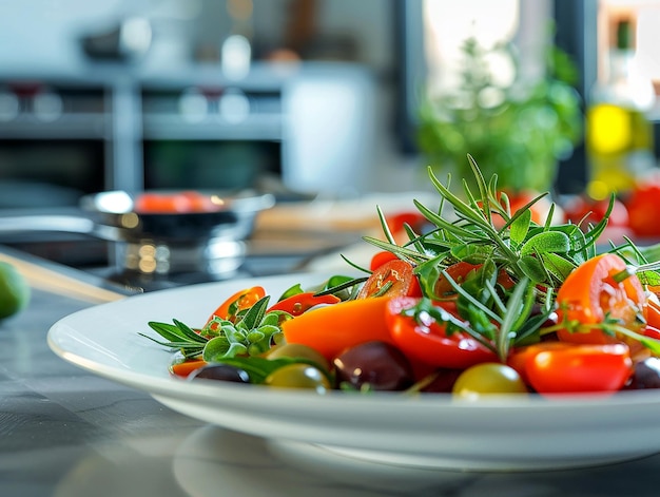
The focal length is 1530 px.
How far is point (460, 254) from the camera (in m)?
0.561
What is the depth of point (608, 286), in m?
0.524
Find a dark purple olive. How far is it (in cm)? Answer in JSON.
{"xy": [373, 367], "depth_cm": 49.8}
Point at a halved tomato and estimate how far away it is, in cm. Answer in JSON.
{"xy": [575, 367], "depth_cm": 48.2}
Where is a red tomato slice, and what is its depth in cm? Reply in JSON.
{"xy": [432, 338], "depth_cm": 49.7}
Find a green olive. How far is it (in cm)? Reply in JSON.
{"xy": [488, 381], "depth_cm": 48.5}
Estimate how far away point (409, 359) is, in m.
0.513
